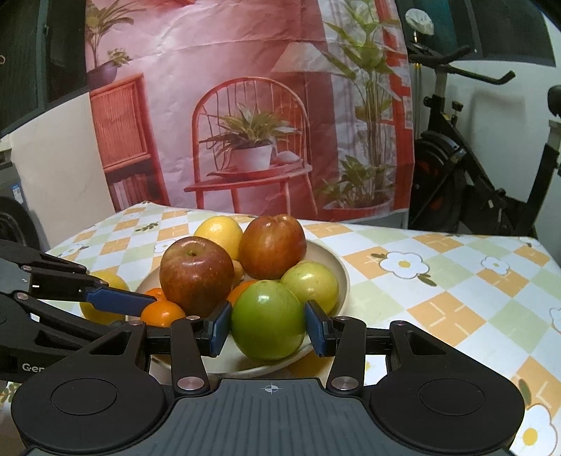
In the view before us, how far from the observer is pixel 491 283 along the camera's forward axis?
199mm

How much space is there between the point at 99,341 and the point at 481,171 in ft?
3.764

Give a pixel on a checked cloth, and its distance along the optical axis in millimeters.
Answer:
(438, 281), 223 millimeters

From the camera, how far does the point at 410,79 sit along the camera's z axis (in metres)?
0.839

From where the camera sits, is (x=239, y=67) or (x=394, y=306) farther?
(x=239, y=67)

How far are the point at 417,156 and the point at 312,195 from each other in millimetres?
586

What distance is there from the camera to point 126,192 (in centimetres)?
80.2

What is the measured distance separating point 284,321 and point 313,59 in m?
0.953

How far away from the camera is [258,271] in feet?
0.796

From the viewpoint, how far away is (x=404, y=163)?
1005 mm

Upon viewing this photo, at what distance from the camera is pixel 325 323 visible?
4.11 inches

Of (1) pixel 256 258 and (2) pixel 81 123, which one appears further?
(2) pixel 81 123

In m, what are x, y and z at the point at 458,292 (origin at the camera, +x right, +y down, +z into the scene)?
(0.182, 0.045, 0.201)

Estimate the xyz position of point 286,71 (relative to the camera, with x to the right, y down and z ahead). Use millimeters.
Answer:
(58, -598, 759)

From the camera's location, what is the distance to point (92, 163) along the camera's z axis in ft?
3.219

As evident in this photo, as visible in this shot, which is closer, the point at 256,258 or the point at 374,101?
the point at 256,258

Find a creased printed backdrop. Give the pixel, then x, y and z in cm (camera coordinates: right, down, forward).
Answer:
(210,105), at (-19.1, -45.9, 75.8)

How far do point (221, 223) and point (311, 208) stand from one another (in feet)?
2.558

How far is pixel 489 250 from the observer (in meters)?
0.252
